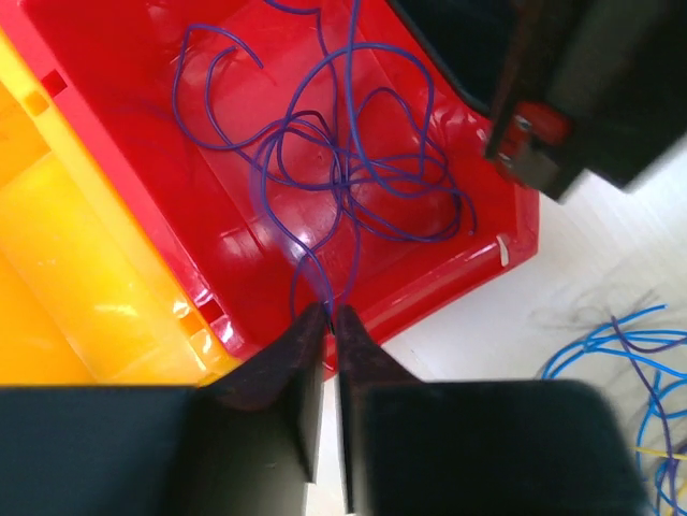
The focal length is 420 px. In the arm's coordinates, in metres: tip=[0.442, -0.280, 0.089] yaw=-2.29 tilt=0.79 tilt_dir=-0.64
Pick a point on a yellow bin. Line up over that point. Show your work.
Yellow bin: at (97, 311)
Spot straight below the gripper: (345, 282)
Gap right in the picture ≈ -0.135 m
Gap up in the picture ≈ -0.016 m
Picture right, in the arm's axes = (cos(yaw), sin(yaw)) = (cos(-2.29), sin(-2.29)) = (-0.659, -0.752)
Picture up, in the arm's axes = (-sin(yaw), cos(yaw)) = (0.752, -0.659)
Move = gap right · picture right + gap up · picture up = -0.135 · (-0.659, -0.752) + (-0.016) · (0.752, -0.659) = (0.077, 0.112) m
Goal = tip + move = (0.442, -0.280) + (0.077, 0.112) = (0.519, -0.168) m
Distance to move = √(0.077² + 0.112²) = 0.136 m
Lined up to begin with (within 0.02 m)? 0.136 ≥ 0.02, so no
